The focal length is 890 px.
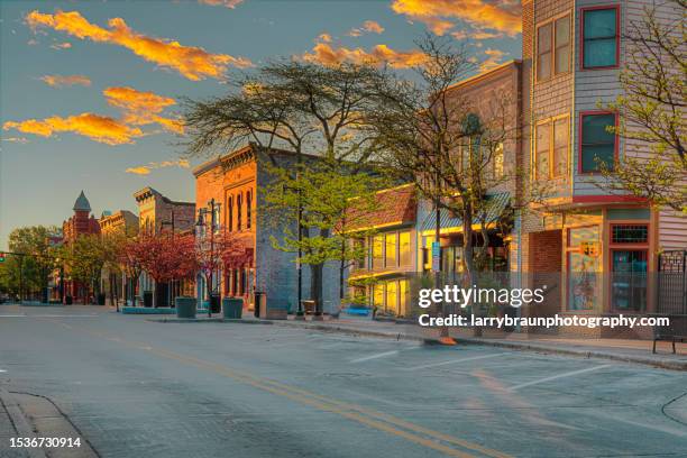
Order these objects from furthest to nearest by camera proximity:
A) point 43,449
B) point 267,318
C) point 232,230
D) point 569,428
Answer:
point 232,230 → point 267,318 → point 569,428 → point 43,449

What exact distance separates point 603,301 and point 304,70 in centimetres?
2148

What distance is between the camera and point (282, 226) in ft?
188

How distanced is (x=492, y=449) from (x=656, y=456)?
1578 mm

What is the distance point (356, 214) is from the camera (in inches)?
1834

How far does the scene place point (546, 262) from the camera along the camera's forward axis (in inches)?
1272

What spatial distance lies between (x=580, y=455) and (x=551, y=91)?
2363 centimetres

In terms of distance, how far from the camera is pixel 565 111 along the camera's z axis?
2975 centimetres

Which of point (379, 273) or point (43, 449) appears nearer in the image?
point (43, 449)

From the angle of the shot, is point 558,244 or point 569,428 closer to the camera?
point 569,428

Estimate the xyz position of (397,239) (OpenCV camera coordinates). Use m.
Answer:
(2.64, 0.52, 43.19)

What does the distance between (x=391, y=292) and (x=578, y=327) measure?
48.1 feet

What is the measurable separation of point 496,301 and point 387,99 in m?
9.36

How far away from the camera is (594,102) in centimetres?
2891

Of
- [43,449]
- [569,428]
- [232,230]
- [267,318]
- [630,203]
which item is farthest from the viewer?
[232,230]

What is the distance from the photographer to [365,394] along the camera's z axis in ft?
43.0

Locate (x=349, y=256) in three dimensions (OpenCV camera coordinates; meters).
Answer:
(0.29, 1.31, 42.44)

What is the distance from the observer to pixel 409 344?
25.5 meters

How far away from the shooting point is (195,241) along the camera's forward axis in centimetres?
6156

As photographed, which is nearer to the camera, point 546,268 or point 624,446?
point 624,446

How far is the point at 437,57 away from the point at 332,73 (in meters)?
15.0

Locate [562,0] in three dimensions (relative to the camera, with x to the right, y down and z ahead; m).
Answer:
(7.48, -7.78, 30.30)

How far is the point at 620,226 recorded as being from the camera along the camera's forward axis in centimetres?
2884
